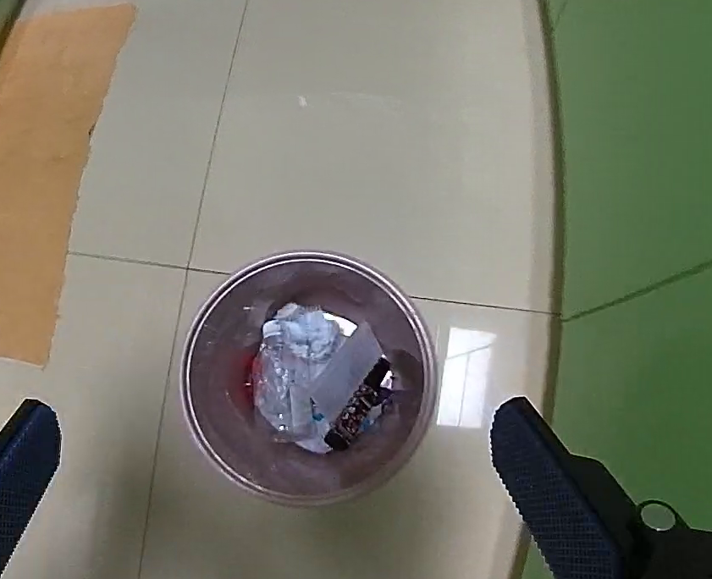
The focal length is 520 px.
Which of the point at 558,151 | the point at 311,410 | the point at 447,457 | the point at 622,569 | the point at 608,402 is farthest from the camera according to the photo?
the point at 558,151

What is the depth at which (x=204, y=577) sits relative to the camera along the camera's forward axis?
0.559 m

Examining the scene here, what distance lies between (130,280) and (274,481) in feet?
1.142

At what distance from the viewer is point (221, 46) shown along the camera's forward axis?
2.290 feet

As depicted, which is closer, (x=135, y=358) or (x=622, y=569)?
(x=622, y=569)

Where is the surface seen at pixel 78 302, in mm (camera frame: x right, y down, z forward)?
(-369, 21, 626)

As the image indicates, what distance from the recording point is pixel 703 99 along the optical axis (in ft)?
0.922

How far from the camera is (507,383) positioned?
23.75 inches

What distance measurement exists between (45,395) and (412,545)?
20.24 inches

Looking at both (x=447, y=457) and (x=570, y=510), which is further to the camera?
(x=447, y=457)

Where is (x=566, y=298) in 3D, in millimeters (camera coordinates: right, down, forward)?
(239, 12, 555)

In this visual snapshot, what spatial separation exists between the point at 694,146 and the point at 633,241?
0.376 feet

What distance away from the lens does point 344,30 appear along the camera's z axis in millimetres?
698

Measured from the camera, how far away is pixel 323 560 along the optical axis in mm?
564

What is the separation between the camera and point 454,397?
1.972 feet

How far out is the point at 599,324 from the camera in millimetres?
455

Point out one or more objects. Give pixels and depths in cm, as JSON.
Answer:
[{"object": "tiled floor", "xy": [356, 113], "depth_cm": 67.1}, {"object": "dark wrapper", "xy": [361, 409], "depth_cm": 55.1}]

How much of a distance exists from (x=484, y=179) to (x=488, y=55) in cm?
20.1
